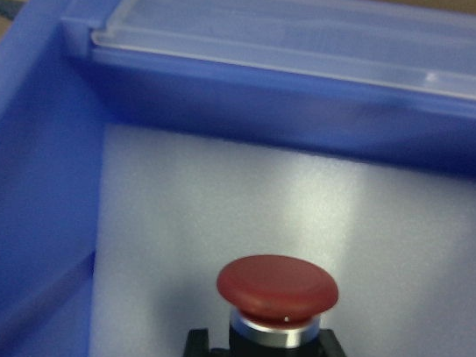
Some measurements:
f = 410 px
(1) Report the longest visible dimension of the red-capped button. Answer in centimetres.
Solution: 3.8 centimeters.
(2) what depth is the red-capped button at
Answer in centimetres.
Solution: 12.6 centimeters.
